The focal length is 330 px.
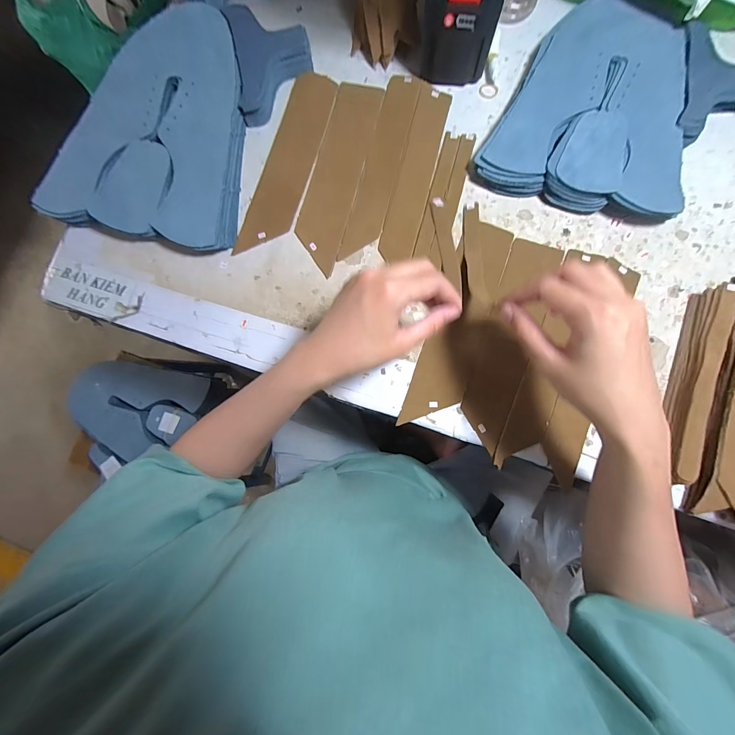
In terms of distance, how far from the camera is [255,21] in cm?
39.8

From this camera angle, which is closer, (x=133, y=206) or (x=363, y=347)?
(x=363, y=347)

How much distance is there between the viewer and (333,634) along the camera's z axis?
6.43 inches

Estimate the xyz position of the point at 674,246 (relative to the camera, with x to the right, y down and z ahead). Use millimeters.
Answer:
(328, -129, 355)

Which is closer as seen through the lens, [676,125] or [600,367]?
[600,367]

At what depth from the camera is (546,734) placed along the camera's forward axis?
146 mm

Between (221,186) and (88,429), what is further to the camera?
(88,429)

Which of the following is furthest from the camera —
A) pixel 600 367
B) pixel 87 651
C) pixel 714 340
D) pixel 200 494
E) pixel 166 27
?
pixel 166 27

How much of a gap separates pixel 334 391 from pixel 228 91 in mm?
365

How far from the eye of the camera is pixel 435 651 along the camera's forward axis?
16.6cm

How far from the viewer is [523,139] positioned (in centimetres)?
35.4

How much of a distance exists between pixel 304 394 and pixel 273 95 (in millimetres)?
381

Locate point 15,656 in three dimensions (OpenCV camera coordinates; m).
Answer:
(-0.144, 0.118, 0.136)

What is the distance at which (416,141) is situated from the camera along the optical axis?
388mm

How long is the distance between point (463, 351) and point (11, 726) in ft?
1.177

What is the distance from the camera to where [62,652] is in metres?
0.141

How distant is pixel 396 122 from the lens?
1.292 feet

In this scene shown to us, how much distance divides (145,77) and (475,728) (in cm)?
63.2

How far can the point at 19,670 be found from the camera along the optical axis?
13.3cm

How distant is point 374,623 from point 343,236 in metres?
0.350

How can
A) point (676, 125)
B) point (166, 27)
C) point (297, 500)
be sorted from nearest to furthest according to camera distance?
point (297, 500)
point (676, 125)
point (166, 27)

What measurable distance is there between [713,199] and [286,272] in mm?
471

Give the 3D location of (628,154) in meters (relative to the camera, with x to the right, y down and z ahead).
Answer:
(0.270, -0.220, 0.344)
